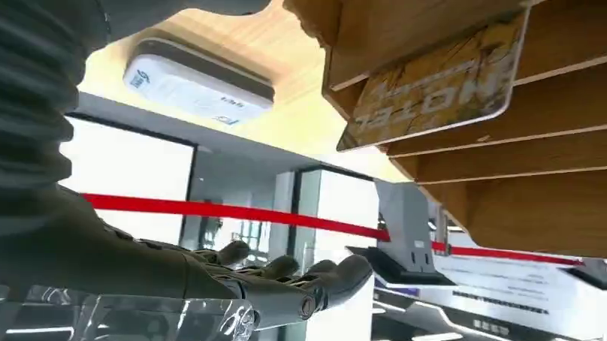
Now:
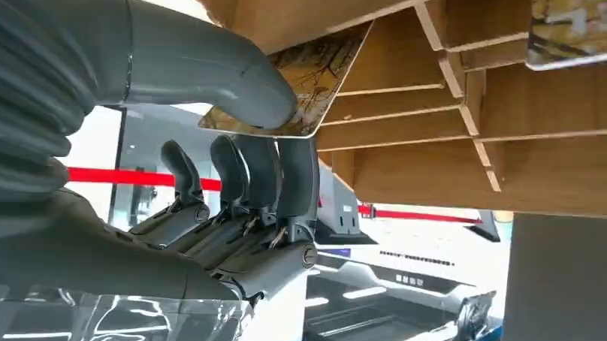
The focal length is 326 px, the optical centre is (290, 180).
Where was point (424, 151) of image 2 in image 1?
[575, 182]
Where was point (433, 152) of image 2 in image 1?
[593, 183]
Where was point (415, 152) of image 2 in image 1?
[561, 183]
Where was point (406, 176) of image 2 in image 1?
[549, 215]
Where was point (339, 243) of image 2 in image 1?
[411, 283]
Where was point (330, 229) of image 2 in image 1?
[400, 266]
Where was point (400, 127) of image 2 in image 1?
[559, 151]
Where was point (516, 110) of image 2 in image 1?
out of view
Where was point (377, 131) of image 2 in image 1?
[521, 158]
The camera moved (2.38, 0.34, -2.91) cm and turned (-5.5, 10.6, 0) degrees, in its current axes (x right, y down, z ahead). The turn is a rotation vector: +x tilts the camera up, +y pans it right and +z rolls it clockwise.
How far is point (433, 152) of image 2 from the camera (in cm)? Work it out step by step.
Same point in image 1: (593, 183)
Lens distortion: small
Corrected for the turn = (593, 183) rotated by (5.5, -10.6, 0) degrees = (497, 153)
Parallax in x = 497 − 433 = 64 px
Pixels from centre = 497 − 290 = 207 px
Depth = (focal length × move right − pixels from centre × move ahead) ÷ parallax = (326 × 2.38 − 207 × (-2.91)) ÷ 64 = (775.88 − (-602.37)) ÷ 64 = 1378.25 ÷ 64 = 21.5 cm
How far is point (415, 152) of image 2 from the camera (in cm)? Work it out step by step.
Same point in image 1: (561, 183)
Lens distortion: small
Corrected for the turn = (561, 183) rotated by (5.5, -10.6, 0) degrees = (472, 153)
Parallax in x = 472 − 415 = 57 px
Pixels from centre = 472 − 290 = 182 px
Depth = (focal length × move right − pixels from centre × move ahead) ÷ parallax = (326 × 2.38 − 182 × (-2.91)) ÷ 57 = (775.88 − (-529.62)) ÷ 57 = 1305.5 ÷ 57 = 22.9 cm
